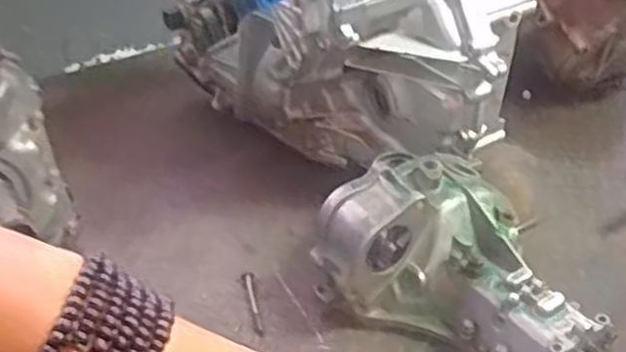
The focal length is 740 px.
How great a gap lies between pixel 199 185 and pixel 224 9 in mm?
263

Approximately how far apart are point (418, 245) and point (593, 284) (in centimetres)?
25.8

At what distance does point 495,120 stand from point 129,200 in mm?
547

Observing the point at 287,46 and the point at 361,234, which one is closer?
the point at 361,234

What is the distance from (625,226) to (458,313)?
0.336 meters

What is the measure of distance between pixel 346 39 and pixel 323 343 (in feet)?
1.186

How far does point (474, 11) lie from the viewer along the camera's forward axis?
0.915 metres

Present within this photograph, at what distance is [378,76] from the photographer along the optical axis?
3.365 ft

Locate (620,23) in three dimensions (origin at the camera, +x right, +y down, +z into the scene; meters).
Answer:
(0.504, -0.251, 1.184)

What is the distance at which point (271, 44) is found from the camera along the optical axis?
3.308ft

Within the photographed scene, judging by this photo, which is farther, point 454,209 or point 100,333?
point 454,209

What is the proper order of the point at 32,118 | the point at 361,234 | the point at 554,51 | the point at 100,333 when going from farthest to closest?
the point at 554,51 → the point at 32,118 → the point at 361,234 → the point at 100,333

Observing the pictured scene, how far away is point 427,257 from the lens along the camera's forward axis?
2.763ft

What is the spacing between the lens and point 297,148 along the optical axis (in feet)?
3.997

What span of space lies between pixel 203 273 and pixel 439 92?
0.387 metres

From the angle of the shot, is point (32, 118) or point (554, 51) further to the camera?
point (554, 51)

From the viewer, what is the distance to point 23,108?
888 millimetres

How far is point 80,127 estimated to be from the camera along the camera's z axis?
127.6 centimetres

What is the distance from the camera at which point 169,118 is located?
4.266 feet

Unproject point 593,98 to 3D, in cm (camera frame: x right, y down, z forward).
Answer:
(51.5, -14.3, 132.4)

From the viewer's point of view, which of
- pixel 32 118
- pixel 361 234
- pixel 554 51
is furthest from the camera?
pixel 554 51

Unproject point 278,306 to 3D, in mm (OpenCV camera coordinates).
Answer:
(-41, 161, 913)

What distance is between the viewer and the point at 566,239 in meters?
0.981
